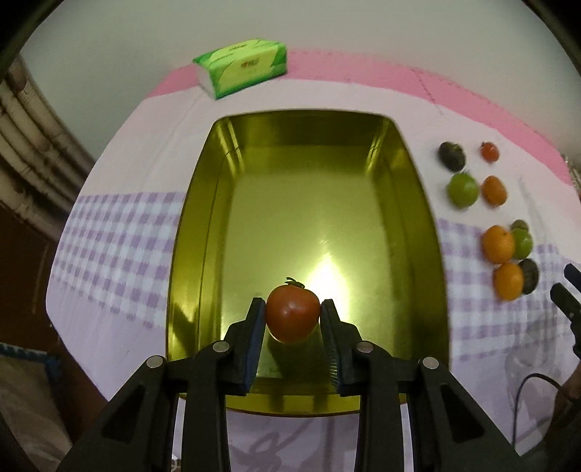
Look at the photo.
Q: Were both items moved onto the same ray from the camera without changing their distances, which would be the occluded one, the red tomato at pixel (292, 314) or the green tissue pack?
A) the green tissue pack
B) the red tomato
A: A
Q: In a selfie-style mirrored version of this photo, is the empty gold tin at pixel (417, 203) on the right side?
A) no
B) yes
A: A
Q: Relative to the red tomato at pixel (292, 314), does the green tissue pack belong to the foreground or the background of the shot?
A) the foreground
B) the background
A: B
